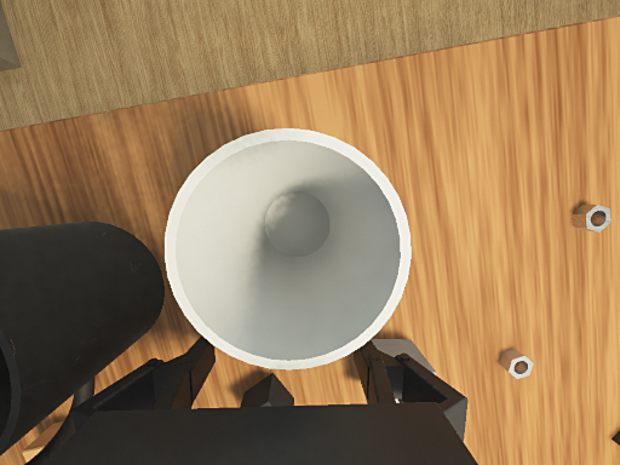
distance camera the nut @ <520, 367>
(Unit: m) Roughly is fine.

0.18 meters

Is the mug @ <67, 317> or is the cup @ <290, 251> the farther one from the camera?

The cup

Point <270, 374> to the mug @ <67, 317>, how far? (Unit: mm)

124 millimeters

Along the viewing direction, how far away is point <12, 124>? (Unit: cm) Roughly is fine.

101 centimeters

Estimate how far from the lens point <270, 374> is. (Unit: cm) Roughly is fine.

18 centimeters

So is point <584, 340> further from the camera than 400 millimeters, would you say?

No

